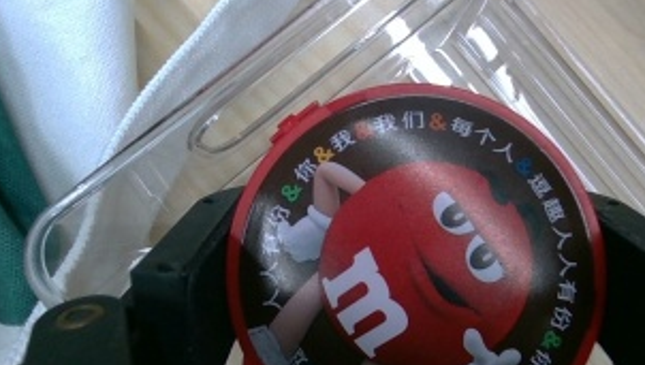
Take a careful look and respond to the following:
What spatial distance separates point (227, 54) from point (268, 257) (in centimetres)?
9.6

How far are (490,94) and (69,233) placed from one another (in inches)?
5.55

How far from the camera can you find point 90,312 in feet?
0.21

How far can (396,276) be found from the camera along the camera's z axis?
6.5 cm

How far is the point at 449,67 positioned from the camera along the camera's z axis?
16.6 centimetres

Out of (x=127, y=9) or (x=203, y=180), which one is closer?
(x=127, y=9)

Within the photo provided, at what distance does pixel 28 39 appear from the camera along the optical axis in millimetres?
137

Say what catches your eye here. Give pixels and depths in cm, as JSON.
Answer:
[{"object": "bag handle strap", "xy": [263, 5], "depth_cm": 14.9}, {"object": "tray", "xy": [571, 69], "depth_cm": 16.4}]

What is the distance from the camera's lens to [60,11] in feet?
0.45

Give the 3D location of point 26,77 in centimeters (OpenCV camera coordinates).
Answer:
(-8.3, -2.9, 13.8)

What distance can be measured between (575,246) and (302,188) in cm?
4.1

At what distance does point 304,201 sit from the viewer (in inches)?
2.67

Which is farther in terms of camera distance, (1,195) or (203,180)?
(203,180)

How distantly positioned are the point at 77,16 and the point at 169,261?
0.338 feet

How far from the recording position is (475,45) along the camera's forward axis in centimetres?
16.6

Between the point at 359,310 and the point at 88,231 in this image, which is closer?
the point at 359,310

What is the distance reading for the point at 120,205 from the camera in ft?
0.42

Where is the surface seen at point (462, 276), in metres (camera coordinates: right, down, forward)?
(0.020, 0.013, 0.065)
